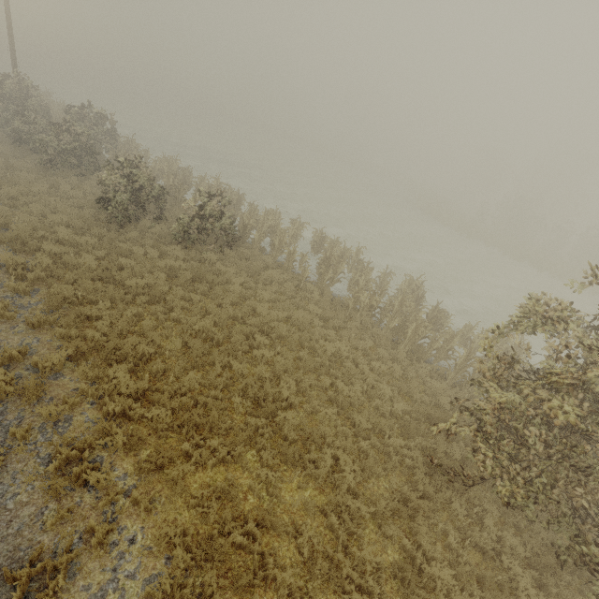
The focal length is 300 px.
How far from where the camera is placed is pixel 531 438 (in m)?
5.66

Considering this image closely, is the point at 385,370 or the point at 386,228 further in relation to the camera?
the point at 386,228

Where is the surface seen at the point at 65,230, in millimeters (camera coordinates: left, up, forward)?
(8924, 2629, 11445)

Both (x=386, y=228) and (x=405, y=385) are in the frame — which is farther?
(x=386, y=228)

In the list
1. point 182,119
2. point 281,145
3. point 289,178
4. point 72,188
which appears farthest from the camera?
point 281,145

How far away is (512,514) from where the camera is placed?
23.6ft

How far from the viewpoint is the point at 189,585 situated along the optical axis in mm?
4566

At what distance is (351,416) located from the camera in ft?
27.5

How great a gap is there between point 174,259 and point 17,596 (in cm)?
1016

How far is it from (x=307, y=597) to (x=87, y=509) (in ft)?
13.3

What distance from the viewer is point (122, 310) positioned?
30.1 ft

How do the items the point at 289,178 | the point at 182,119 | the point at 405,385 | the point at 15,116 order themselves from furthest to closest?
the point at 182,119, the point at 289,178, the point at 15,116, the point at 405,385

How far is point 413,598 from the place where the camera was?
5238 millimetres

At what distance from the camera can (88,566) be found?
4578 millimetres

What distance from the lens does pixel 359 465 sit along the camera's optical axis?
23.8 feet

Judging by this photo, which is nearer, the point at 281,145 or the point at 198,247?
the point at 198,247

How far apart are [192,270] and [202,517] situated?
880 centimetres

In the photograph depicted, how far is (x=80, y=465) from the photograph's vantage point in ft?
17.4

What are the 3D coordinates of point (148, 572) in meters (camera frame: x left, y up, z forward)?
(2.38, -4.30, 4.72)

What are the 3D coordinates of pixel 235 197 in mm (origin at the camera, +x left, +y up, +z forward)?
(4047, 6410, 18906)

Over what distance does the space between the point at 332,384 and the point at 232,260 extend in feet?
24.6
